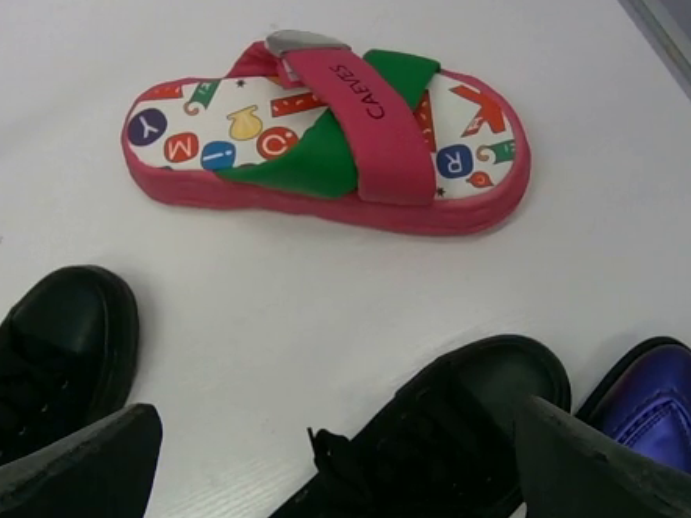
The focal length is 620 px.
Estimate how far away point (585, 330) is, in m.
0.368
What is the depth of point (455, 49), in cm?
41.9
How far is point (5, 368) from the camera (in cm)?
34.8
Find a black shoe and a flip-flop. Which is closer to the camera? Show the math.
Black shoe: at (400, 496), depth ≈ 29.3 cm
Flip-flop: at (382, 140), depth ≈ 32.3 cm
Compare the depths: 29.3 < 32.3
Closer to the camera: black shoe
